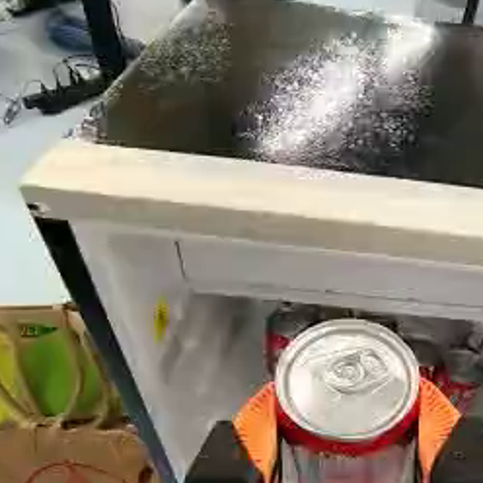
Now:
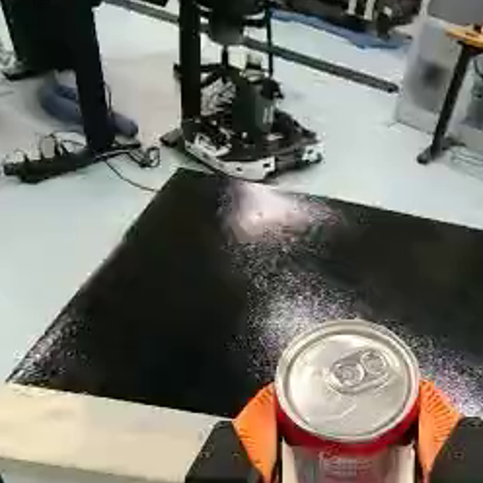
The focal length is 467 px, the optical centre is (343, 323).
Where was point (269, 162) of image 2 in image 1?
hidden
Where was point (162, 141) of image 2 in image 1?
hidden
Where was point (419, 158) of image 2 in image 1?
hidden
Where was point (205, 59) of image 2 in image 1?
out of view
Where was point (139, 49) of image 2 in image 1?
out of view
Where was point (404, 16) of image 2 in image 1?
out of view
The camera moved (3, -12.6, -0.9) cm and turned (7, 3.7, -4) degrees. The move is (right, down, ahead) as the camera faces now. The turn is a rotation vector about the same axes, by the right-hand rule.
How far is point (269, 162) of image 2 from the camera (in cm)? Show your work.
Same point in image 1: hidden, so can't triangulate
Estimated depth ~ 222.9 cm
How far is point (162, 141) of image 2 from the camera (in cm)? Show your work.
Same point in image 1: hidden, so can't triangulate
Estimated depth ~ 238.9 cm
